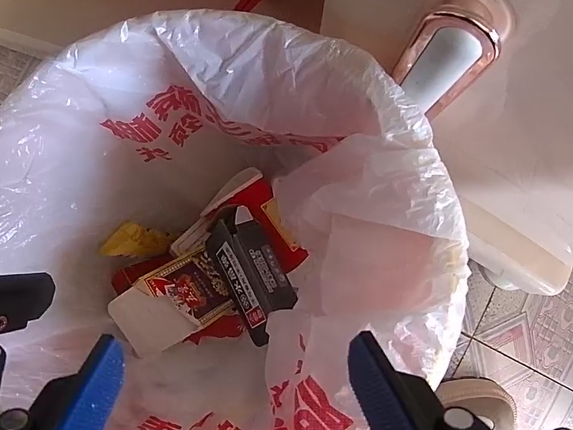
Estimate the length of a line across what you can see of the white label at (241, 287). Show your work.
Physical span ≈ 6.8 cm
Edge pixels: (222, 244), (258, 324)
Apparent span = √((258 − 222)² + (324 − 244)²) = 88 px
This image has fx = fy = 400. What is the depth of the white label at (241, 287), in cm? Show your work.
Depth = focal length × physical span / apparent span = 400 × 6.8 / 88 = 30.9 cm
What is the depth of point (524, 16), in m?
0.091
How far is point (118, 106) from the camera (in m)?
0.221
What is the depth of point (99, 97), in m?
0.208
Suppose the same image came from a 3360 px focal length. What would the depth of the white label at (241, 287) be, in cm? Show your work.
Depth = focal length × physical span / apparent span = 3360 × 6.8 / 88 = 259.6 cm
